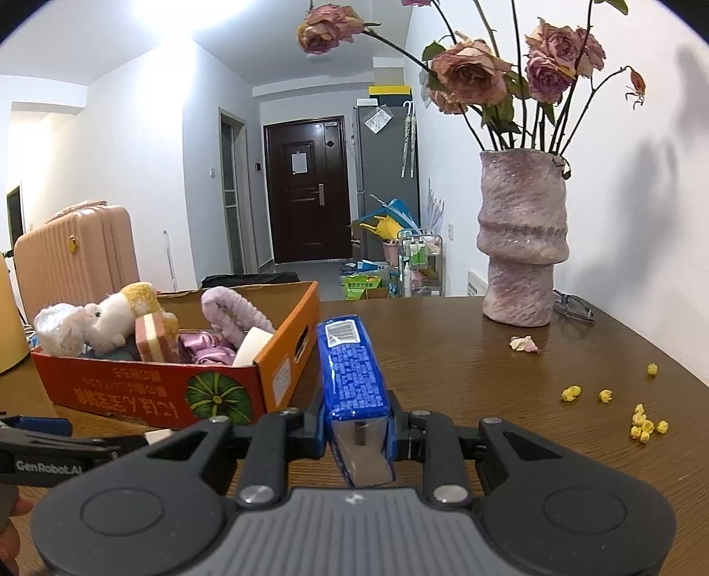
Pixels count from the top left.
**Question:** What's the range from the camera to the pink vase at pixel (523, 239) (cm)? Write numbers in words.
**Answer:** Thirty-seven centimetres

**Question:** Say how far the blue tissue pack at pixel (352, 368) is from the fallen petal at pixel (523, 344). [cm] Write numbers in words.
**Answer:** Thirty centimetres

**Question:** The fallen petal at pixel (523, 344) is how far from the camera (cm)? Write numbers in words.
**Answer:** Thirty-five centimetres

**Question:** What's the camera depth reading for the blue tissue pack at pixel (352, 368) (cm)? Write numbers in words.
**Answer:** Thirteen centimetres

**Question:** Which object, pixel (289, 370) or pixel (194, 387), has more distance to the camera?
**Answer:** Pixel (289, 370)

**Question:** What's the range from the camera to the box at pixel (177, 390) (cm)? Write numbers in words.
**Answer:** Twenty-three centimetres

